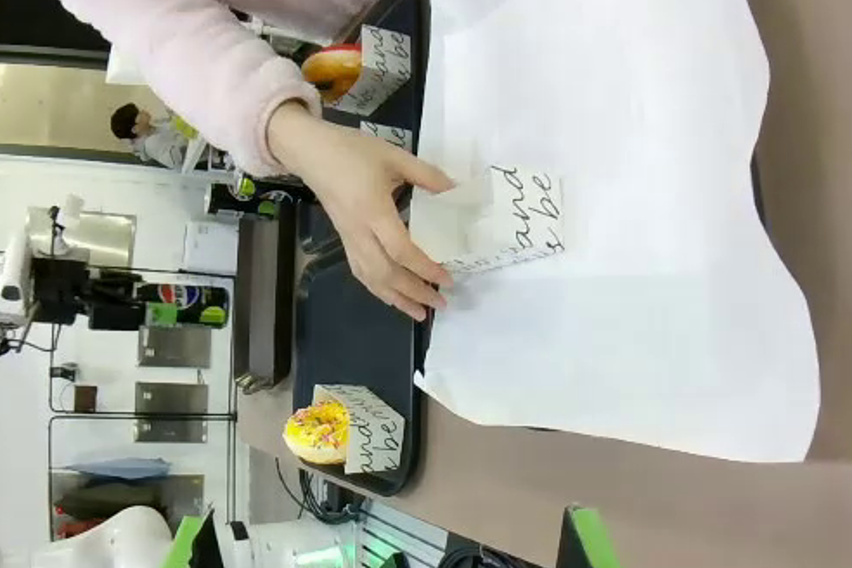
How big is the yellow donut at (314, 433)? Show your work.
Physical size ≈ 5.7 cm
Edges: (316, 404), (316, 463)
Size in the image = 463 − 404 = 59 px
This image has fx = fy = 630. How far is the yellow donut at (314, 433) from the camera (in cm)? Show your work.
Distance from the camera = focal length × physical size ÷ size in the image = 630 × 5.7 ÷ 59 = 60.9 cm
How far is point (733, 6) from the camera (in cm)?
23.2
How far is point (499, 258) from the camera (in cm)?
38.1
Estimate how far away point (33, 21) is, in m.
3.745
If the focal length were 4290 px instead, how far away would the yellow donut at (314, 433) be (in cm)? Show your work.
Distance from the camera = focal length × physical size ÷ size in the image = 4290 × 5.7 ÷ 59 = 414.5 cm
